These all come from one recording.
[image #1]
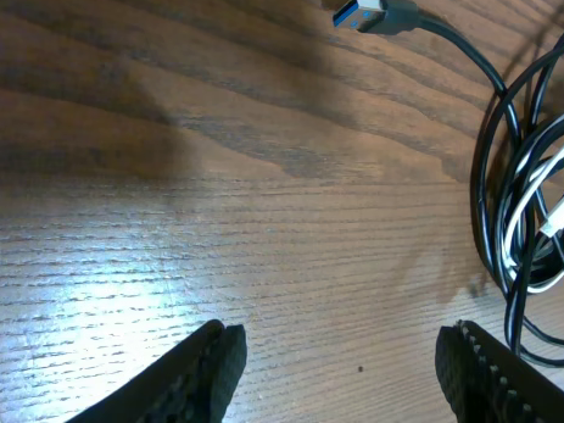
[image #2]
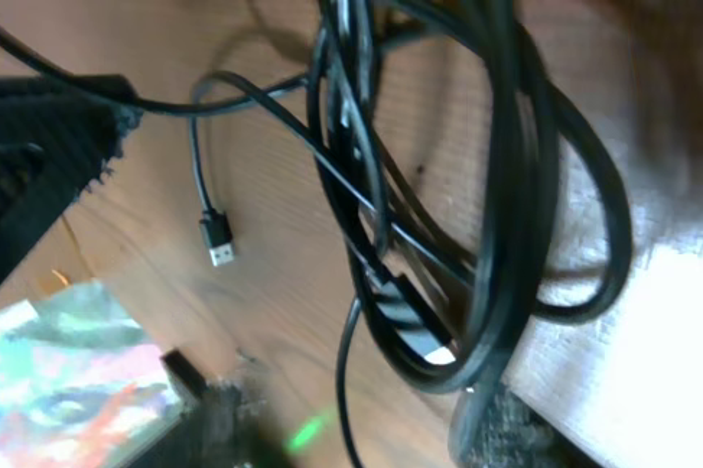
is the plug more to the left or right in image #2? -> left
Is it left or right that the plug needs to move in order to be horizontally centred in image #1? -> left
